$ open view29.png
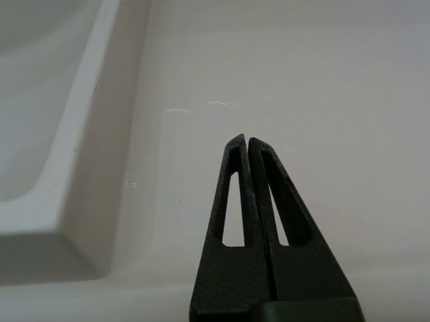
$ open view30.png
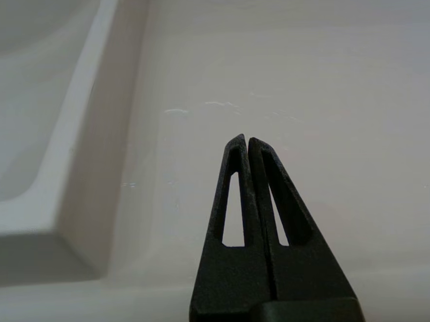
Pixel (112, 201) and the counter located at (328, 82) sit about 203 mm from each other.
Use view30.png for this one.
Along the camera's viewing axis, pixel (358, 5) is 345 mm out.
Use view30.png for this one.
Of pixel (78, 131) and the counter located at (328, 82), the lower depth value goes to pixel (78, 131).
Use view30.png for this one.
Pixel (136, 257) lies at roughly 191 mm from the camera.
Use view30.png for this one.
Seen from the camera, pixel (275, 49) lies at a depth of 306 mm.
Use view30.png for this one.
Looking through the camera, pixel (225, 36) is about 325 mm away.
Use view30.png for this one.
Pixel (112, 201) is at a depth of 205 mm.
